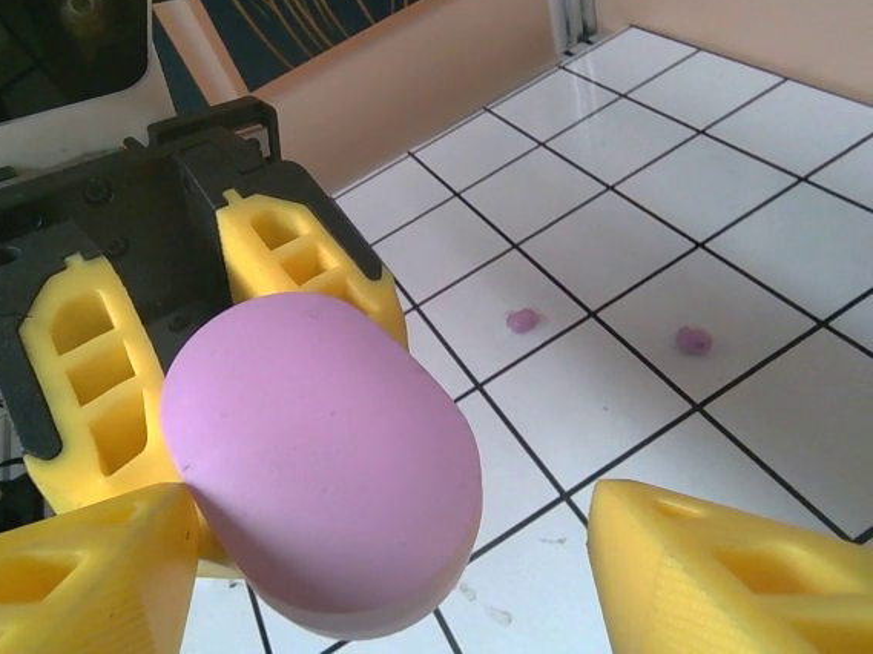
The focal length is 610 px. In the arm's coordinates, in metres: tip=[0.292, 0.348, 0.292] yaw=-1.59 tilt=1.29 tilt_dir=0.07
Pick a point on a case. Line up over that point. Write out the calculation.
Case: pixel (321, 461)
Spot straight below the gripper: (395, 515)
Offset right in the image ≈ -0.005 m
Offset up in the image ≈ 0.002 m
Image right, in the arm's axes = (cos(yaw), sin(yaw)) = (cos(-1.59), sin(-1.59)) = (-0.019, -1.000)
Image up, in the arm's axes = (-sin(yaw), cos(yaw)) = (1.000, -0.019)
Move = offset right × image right + offset up × image up = -0.005 × (-0.019, -1.000) + 0.002 × (1.000, -0.019) = (0.002, 0.005) m
Target = tip + move = (0.292, 0.348) + (0.002, 0.005) = (0.294, 0.353) m
Distance to move = √(0.002² + 0.005²) = 0.005 m
Lined up before moving (within 0.02 m)? 0.005 < 0.02, so yes
